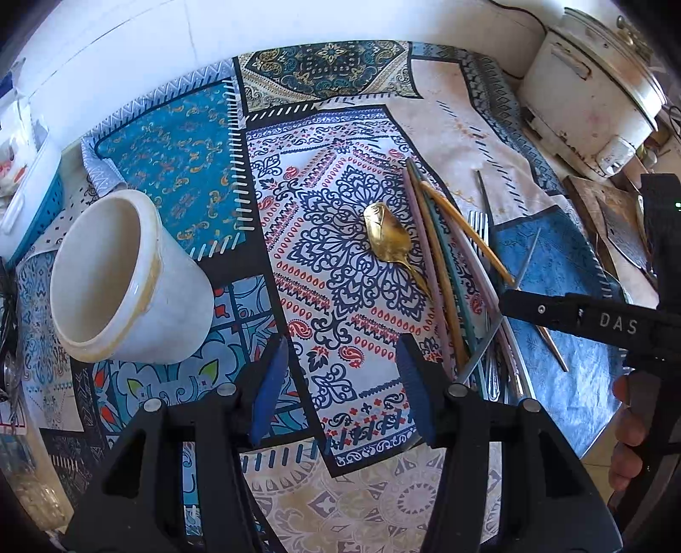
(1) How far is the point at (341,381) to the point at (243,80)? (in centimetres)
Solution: Roughly 35.1 cm in a straight line.
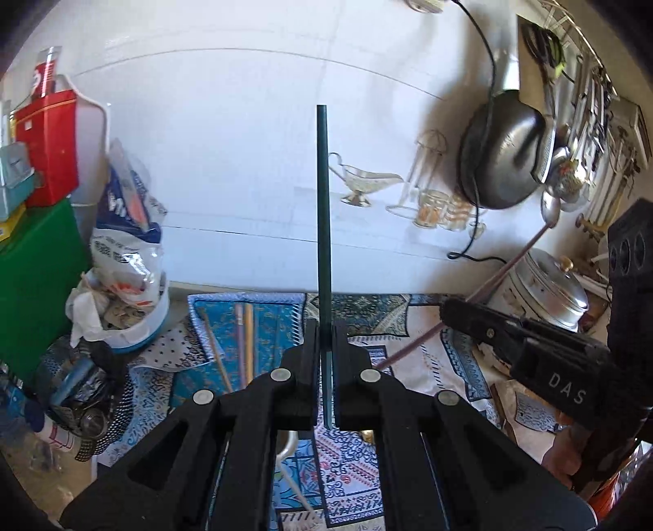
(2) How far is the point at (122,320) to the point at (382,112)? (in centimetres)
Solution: Roughly 51.9 cm in a straight line.
